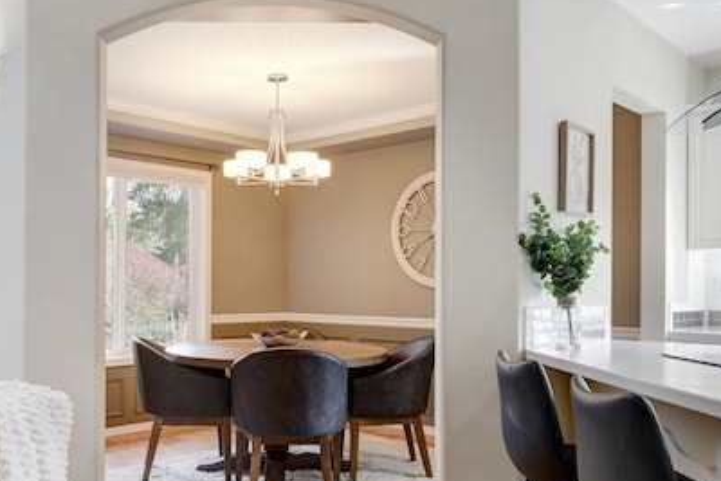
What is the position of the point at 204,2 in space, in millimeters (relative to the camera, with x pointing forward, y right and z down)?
(2534, -585, -882)

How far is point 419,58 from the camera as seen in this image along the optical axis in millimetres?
4151

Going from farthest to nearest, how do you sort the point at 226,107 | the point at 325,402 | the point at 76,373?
the point at 226,107
the point at 325,402
the point at 76,373

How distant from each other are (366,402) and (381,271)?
6.68 ft

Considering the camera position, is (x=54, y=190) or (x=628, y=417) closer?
(x=628, y=417)

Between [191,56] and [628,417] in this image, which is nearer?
[628,417]

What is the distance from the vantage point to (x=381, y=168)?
586cm

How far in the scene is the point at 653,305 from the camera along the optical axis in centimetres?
400

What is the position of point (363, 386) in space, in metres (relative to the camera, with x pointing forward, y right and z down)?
(3.90, 0.01, 0.85)

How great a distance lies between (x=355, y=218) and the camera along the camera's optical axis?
5989mm

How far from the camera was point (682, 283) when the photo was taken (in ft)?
14.1

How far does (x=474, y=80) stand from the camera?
260cm

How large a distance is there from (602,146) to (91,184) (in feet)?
7.17

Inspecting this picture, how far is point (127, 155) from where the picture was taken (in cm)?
520

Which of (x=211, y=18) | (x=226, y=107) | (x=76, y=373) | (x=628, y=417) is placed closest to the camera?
(x=628, y=417)

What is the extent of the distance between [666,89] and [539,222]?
5.57 feet

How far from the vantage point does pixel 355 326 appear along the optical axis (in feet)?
19.4

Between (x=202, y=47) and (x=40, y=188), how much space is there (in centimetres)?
172

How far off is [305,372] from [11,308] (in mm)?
1423

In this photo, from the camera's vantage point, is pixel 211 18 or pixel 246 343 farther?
pixel 246 343

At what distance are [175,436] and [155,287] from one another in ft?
4.15

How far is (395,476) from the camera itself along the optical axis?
408 cm

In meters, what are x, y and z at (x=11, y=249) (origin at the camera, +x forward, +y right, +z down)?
(2.41, -1.31, 0.03)
